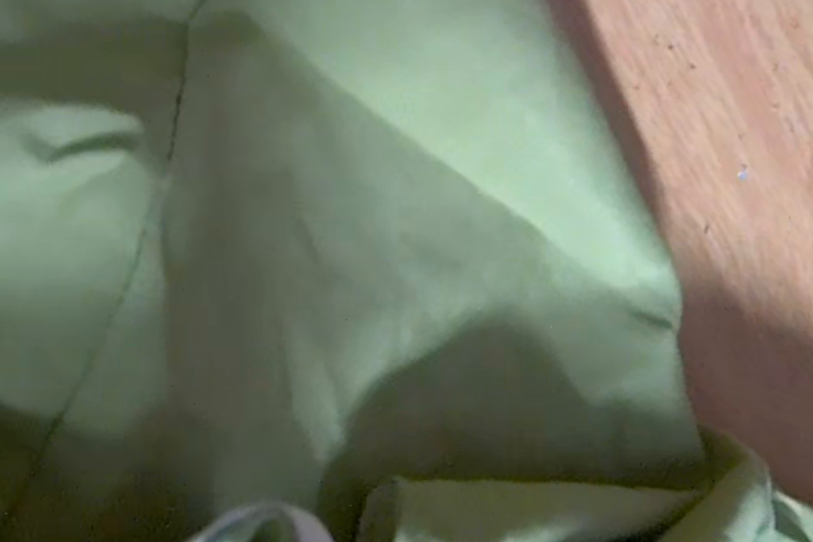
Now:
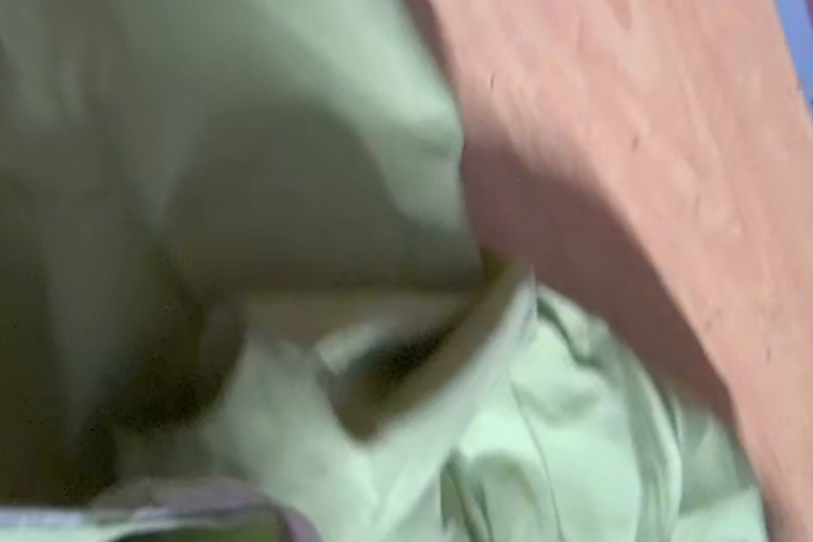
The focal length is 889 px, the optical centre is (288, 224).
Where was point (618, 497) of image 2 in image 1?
out of view
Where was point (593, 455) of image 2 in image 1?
out of view
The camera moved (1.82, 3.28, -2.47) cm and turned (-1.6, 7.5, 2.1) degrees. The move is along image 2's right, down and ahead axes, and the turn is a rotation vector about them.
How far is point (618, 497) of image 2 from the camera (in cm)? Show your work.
Match in image 1: out of view, so can't triangulate
Depth ≈ 27.5 cm
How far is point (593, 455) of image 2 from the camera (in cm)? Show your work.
Match in image 1: out of view, so can't triangulate
Depth ≈ 27.1 cm
